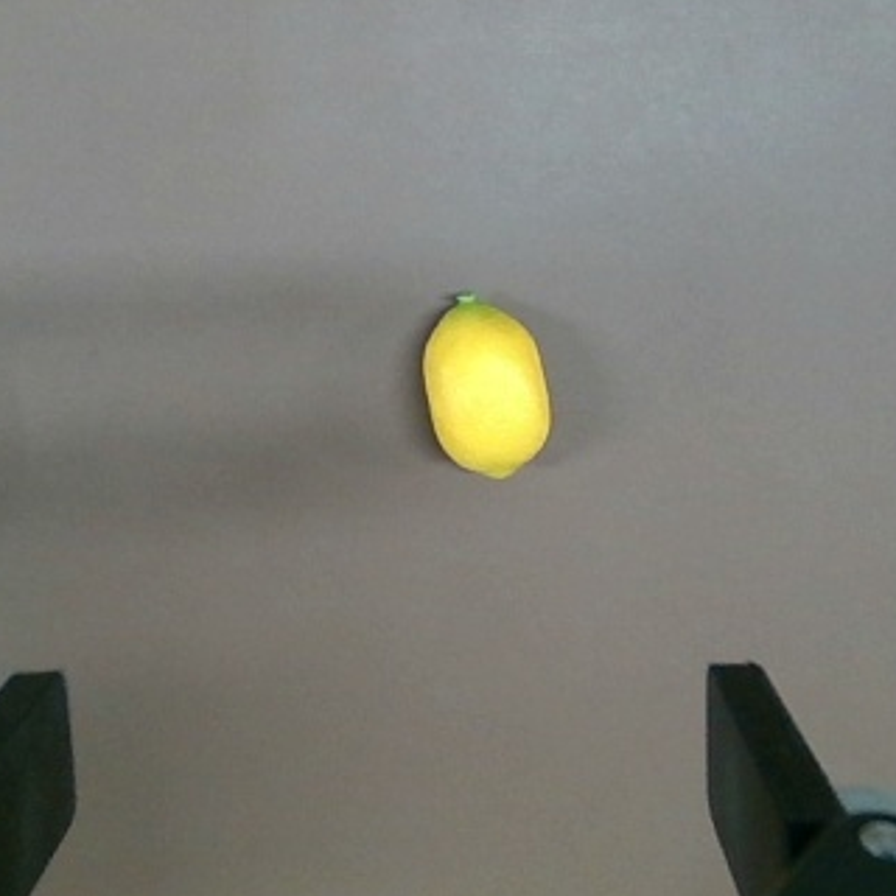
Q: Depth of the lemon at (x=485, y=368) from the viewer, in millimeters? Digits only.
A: 526
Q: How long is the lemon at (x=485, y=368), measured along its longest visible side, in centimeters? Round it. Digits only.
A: 9
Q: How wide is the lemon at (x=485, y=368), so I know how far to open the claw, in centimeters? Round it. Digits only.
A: 6
